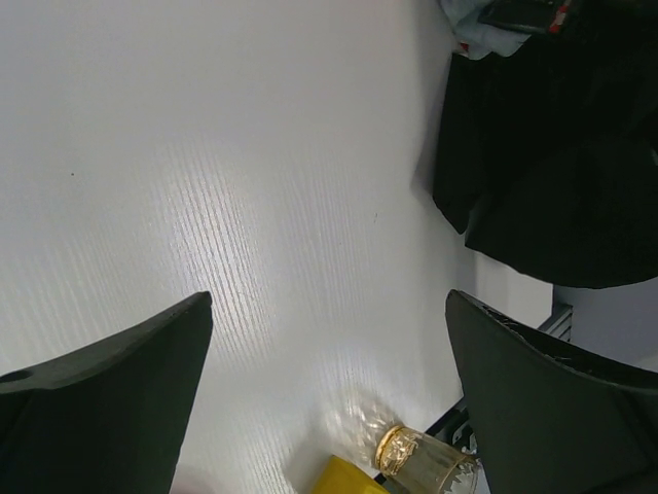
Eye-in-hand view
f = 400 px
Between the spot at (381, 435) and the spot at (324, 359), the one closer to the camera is the spot at (324, 359).
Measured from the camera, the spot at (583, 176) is 0.41m away.
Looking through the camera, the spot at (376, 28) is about 0.36m away.
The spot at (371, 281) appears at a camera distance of 0.41m.
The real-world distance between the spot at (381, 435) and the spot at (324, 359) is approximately 0.15m.
